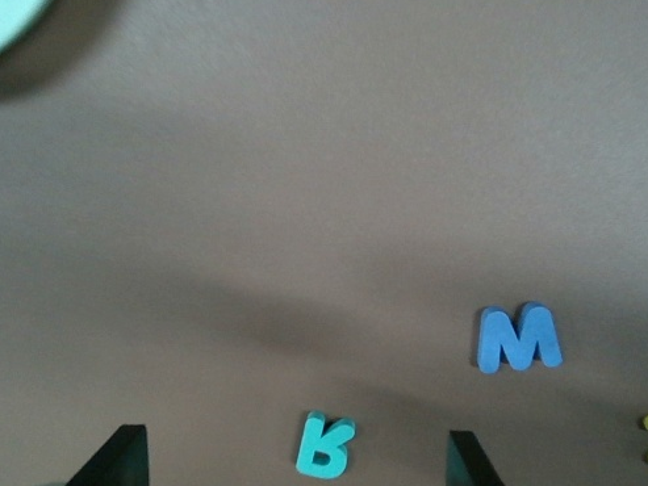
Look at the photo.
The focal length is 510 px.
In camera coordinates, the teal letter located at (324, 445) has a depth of 10.1 inches.
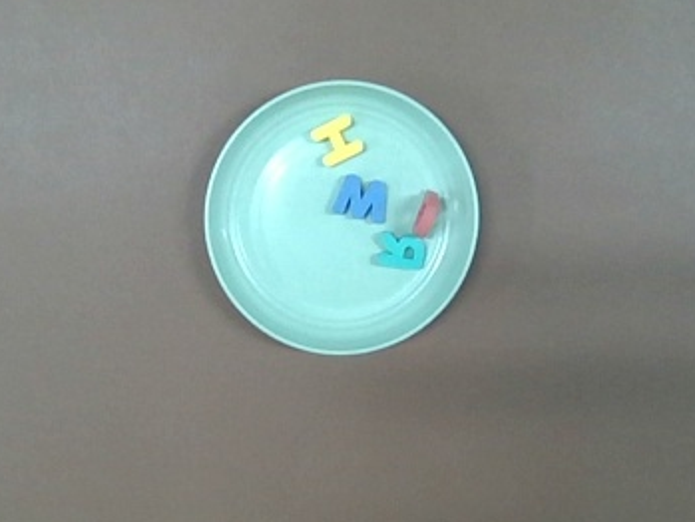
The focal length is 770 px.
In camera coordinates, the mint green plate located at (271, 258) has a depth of 23.1 inches.
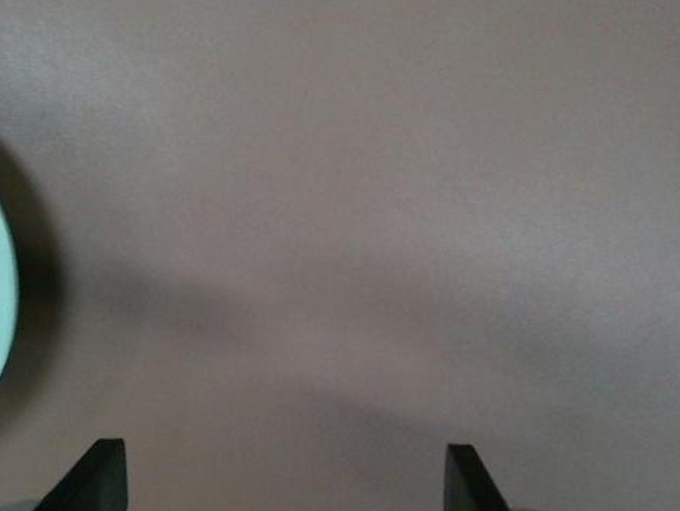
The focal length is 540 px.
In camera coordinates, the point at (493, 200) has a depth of 10.9 inches.
